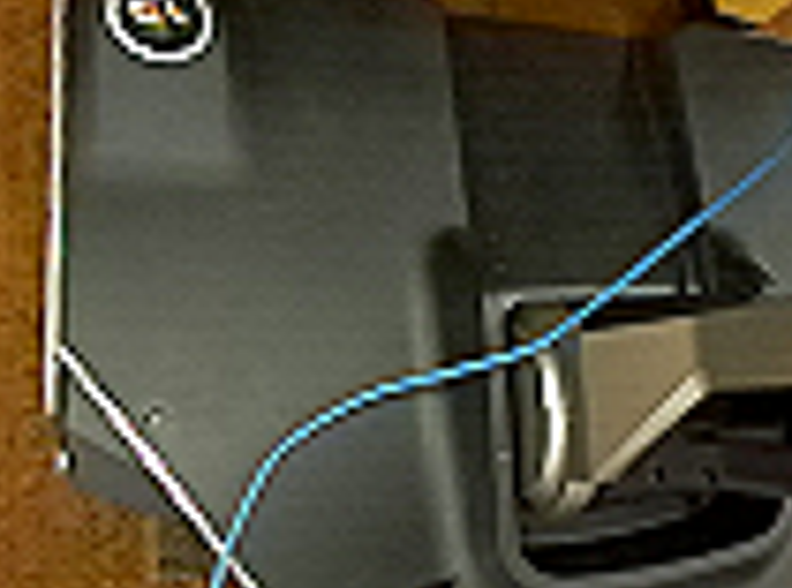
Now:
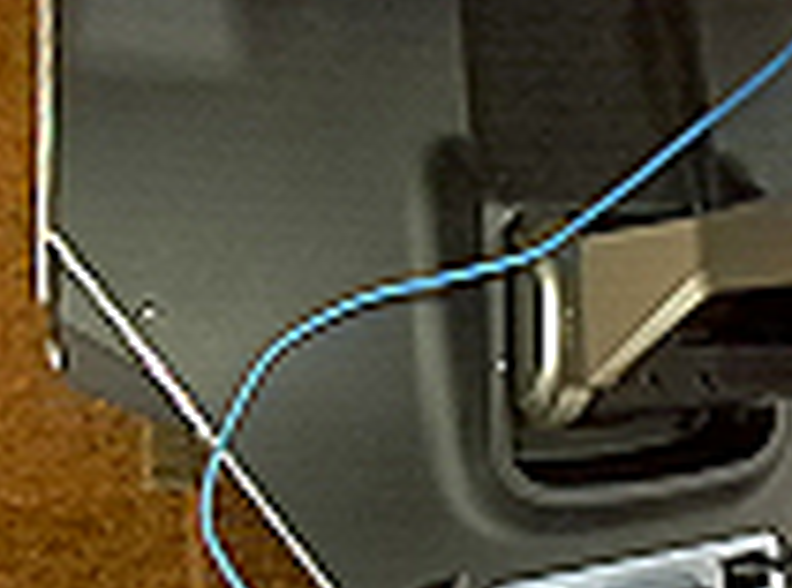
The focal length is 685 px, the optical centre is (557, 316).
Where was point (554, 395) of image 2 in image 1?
[561, 484]
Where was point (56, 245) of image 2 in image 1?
[64, 357]
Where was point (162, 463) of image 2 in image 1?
[168, 554]
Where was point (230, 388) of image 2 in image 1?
[237, 488]
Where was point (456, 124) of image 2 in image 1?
[455, 216]
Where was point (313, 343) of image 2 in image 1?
[319, 440]
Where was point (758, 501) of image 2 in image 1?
[769, 580]
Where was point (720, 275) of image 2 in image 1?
[718, 373]
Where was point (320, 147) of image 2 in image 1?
[322, 245]
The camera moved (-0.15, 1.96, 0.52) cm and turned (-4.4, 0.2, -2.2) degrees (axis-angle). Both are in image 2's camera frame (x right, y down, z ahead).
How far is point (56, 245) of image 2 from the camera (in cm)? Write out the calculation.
Match in image 1: (64, 357)
Lens distortion: small
Without the rotation = (64, 357) rotated by (4.4, -0.2, 2.2) degrees = (60, 285)
Disparity in y = 285 - 245 = 40 px
Pixels from centre = 285 - 316 = -31 px
Depth = (focal length * move down - pixels from centre * move ahead) / disparity = (685 * 1.96 - (-31) * 0.52) / 40 = (1342.6 - (-16.12)) / 40 = 1358.72 / 40 = 34.0 cm
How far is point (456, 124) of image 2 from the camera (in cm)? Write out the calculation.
Match in image 1: (455, 216)
Lens distortion: small
Without the rotation = (455, 216) rotated by (4.4, -0.2, 2.2) degrees = (456, 158)
Disparity in y = 158 - 124 = 34 px
Pixels from centre = 158 - 316 = -158 px
Depth = (focal length * move down - pixels from centre * move ahead) / disparity = (685 * 1.96 - (-158) * 0.52) / 34 = (1342.6 - (-82.16)) / 34 = 1424.76 / 34 = 41.9 cm
